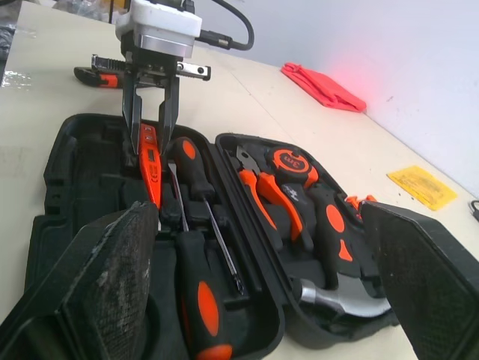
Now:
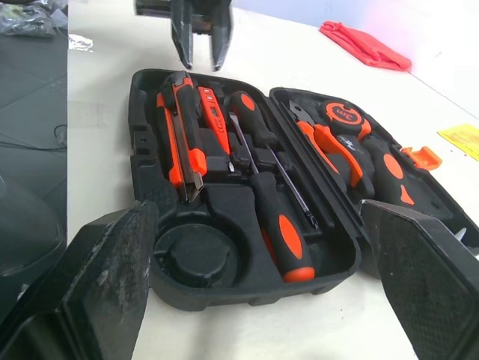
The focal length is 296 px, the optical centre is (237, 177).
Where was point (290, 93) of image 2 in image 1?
[238, 139]
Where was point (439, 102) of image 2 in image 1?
[391, 144]
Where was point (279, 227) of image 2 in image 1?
[197, 297]
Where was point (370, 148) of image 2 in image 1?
[314, 197]
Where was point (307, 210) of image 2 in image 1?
[234, 272]
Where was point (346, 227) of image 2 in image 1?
[274, 293]
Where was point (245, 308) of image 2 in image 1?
out of view
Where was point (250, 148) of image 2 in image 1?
[184, 201]
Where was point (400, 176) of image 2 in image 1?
[341, 229]
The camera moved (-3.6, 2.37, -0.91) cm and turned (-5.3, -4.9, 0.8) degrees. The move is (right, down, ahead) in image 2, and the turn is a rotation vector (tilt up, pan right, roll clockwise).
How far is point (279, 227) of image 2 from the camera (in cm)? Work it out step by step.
Match in image 1: (197, 297)
Lens distortion: small
With the camera's turn undone = (197, 297) rotated by (5.3, 4.9, -0.8) degrees = (225, 266)
Disparity in x = 225 - 279 = -54 px
Pixels from centre = 225 - 237 = -12 px
Depth = (focal length * move right - pixels from centre * move ahead) / disparity = (296 * (-3.6) - (-12) * (-0.91)) / (-54) = (-1065.6 - 10.92) / (-54) = -1076.52 / (-54) = 19.9 cm
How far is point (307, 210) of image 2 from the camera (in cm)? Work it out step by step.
Match in image 1: (234, 272)
Lens distortion: small
With the camera's turn undone = (234, 272) rotated by (5.3, 4.9, -0.8) degrees = (260, 243)
Disparity in x = 260 - 307 = -47 px
Pixels from centre = 260 - 237 = 23 px
Depth = (focal length * move right - pixels from centre * move ahead) / disparity = (296 * (-3.6) - 23 * (-0.91)) / (-47) = (-1065.6 - (-20.93)) / (-47) = -1044.67 / (-47) = 22.2 cm
